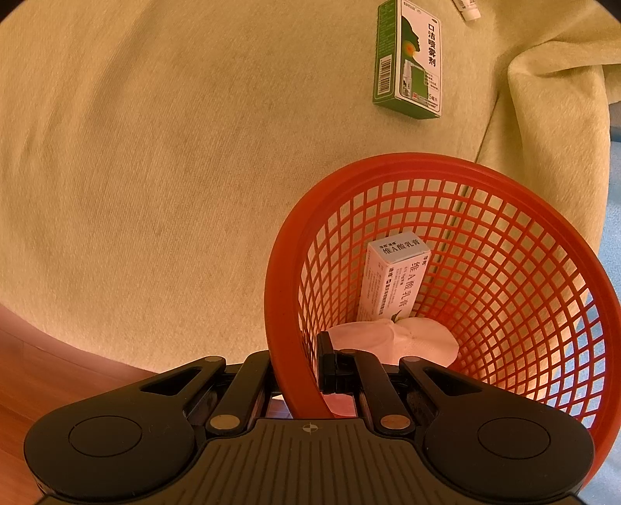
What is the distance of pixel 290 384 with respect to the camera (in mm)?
78

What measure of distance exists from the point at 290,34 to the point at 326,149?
0.108 meters

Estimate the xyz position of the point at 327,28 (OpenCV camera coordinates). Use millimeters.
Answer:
(14, -211, 184)

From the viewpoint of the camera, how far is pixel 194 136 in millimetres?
176

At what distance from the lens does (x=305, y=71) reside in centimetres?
19.2

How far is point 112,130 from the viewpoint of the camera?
147 mm

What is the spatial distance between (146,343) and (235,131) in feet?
0.580

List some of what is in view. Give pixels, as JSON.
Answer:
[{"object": "white carton", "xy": [394, 280]}, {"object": "red mesh basket", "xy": [524, 272]}]

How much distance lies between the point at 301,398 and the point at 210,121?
18.9 cm

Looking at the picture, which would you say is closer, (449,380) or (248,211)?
(449,380)

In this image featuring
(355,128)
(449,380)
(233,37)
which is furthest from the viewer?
(355,128)

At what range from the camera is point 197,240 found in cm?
19.8

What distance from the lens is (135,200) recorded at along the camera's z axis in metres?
0.169

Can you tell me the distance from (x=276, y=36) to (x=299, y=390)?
0.795ft

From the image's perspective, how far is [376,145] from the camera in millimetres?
235

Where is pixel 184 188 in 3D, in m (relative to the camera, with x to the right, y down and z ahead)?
(-0.089, -0.059, 0.183)

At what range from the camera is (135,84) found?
5.67 inches

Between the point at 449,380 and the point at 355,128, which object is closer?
the point at 449,380
